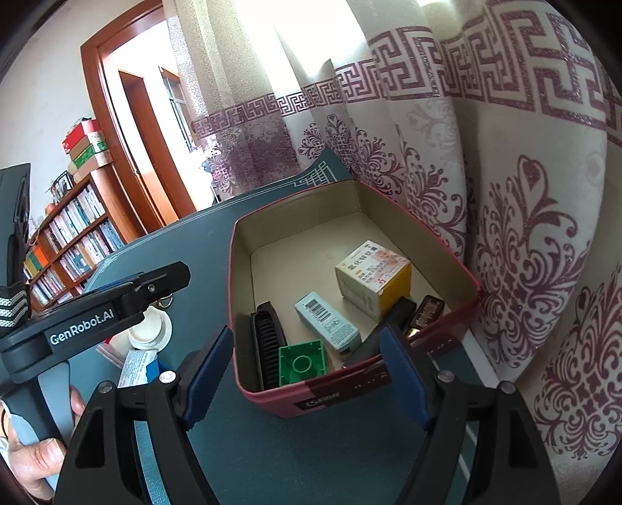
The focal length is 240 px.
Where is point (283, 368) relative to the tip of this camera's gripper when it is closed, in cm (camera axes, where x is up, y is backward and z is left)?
(-3.2, -2.2, 1.7)

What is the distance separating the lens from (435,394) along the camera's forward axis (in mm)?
64

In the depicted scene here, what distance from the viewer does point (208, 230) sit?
45.4cm

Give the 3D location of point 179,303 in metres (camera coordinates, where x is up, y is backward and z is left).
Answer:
(-0.054, -0.308, 0.184)

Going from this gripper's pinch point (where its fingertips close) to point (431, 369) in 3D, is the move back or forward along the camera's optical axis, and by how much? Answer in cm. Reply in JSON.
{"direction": "back", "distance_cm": 5.6}

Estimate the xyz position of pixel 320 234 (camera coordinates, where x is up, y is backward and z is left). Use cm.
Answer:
(4.4, -32.8, -1.8)

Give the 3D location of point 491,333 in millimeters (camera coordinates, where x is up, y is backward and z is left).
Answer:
(-49, -129, -133)

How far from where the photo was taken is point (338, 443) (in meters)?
0.135

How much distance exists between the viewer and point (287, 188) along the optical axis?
0.499m

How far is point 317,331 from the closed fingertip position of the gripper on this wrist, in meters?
0.066

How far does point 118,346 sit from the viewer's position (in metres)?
0.228

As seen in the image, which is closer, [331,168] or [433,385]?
[433,385]

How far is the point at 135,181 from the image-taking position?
111.1 centimetres

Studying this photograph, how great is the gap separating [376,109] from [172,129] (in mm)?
2867

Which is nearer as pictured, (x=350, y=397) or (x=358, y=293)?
(x=350, y=397)

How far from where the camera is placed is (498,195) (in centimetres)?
9.9

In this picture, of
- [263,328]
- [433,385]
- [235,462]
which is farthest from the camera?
[263,328]

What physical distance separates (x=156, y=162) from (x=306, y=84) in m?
2.318

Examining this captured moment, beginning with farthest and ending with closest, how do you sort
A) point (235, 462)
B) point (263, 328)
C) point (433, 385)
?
point (263, 328) > point (235, 462) > point (433, 385)

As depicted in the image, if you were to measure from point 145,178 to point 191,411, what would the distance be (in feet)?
5.279

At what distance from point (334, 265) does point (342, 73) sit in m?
0.234

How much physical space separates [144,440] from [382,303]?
27.5 centimetres

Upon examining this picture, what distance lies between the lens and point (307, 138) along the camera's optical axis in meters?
0.512

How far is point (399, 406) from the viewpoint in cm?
14.4

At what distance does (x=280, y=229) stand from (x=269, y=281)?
8.7cm

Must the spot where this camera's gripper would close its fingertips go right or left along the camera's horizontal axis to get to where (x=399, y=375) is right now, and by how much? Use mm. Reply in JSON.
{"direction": "right", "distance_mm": 36}
